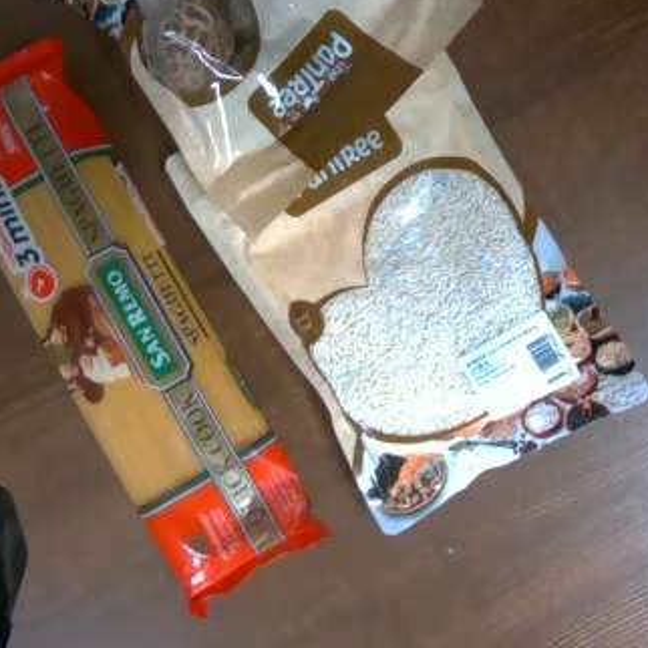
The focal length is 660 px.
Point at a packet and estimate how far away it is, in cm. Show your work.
Location: (15, 137)
Opposite edges: (57, 365), (186, 287)
Size in pixels = √((186 − 57)² + (365 − 287)²) = 151 px
Real size ≈ 7.9 cm
Depth = focal length × real size / size in pixels = 660 × 7.9 / 151 = 34.5 cm
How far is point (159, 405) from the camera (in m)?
0.34
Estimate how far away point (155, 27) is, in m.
0.32
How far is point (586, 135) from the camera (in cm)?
33.9
